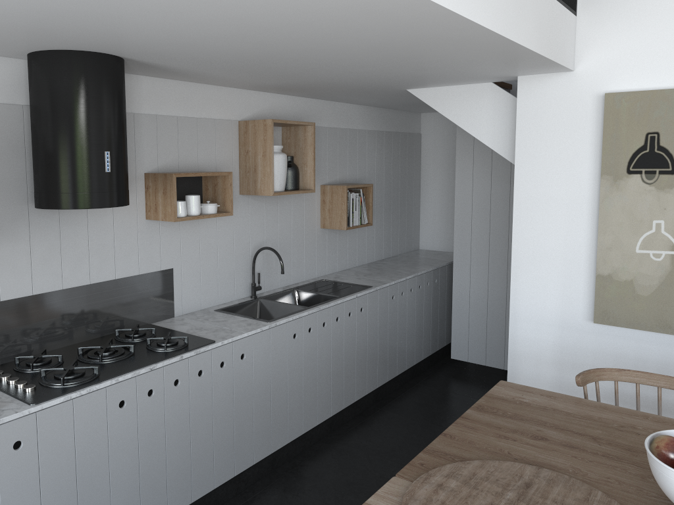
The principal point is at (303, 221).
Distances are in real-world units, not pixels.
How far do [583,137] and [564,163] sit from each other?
17cm

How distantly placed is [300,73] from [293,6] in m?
1.40

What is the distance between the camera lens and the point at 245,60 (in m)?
2.73

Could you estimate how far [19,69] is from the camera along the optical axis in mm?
2670

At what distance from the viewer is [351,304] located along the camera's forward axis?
13.1ft

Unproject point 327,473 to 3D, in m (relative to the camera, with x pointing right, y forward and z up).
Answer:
(0.14, 3.39, -1.47)

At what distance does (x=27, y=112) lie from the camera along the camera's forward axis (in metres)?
2.70

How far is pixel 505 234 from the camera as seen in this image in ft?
15.3

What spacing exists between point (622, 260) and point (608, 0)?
135 centimetres

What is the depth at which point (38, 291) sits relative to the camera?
2.80 m

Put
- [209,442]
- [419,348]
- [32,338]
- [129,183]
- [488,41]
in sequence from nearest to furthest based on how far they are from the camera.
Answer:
[488,41], [32,338], [209,442], [129,183], [419,348]

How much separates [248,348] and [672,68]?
8.48ft

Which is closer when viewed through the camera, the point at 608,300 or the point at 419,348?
the point at 608,300

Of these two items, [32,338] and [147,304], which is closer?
[32,338]

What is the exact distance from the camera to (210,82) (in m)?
3.51

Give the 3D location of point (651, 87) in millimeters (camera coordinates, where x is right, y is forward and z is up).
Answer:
(1753, 2928, 677)

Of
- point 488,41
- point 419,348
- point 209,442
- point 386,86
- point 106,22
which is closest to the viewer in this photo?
point 106,22

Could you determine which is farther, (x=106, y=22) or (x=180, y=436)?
(x=180, y=436)

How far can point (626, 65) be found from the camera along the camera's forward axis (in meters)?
2.99

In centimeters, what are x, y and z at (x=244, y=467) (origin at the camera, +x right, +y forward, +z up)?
(-32, 321, -136)

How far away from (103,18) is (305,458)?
277cm

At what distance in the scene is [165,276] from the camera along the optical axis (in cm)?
341

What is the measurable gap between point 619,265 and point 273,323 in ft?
6.16
